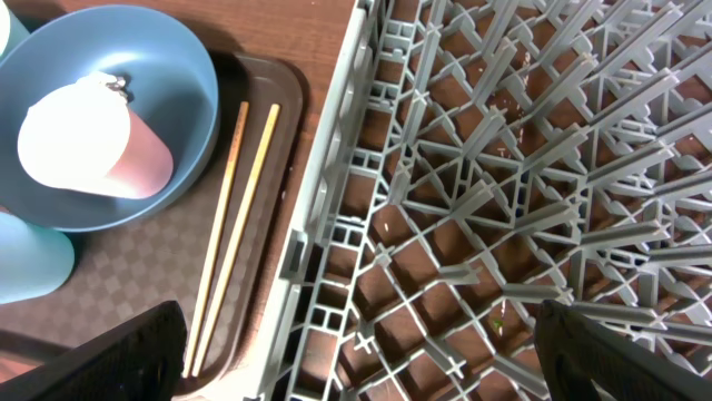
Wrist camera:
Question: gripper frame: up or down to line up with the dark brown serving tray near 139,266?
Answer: down

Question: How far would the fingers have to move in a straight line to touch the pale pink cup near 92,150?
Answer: 9.3 inches

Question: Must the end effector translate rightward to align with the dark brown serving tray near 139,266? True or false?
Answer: false

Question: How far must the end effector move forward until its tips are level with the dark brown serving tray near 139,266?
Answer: 7.3 inches

